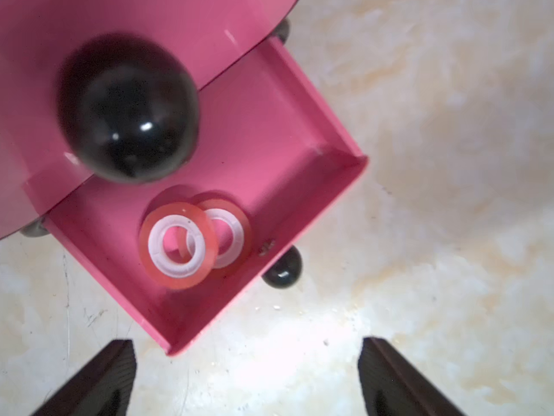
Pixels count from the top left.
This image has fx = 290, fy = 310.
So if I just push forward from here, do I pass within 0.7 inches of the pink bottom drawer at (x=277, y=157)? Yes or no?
No.
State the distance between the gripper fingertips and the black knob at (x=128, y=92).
Straight-line range from the fingertips to the black knob at (x=128, y=92): 3.2 inches.
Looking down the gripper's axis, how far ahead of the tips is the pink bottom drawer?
Measured along the approach axis, the fingertips are short of the pink bottom drawer by 5.4 inches.
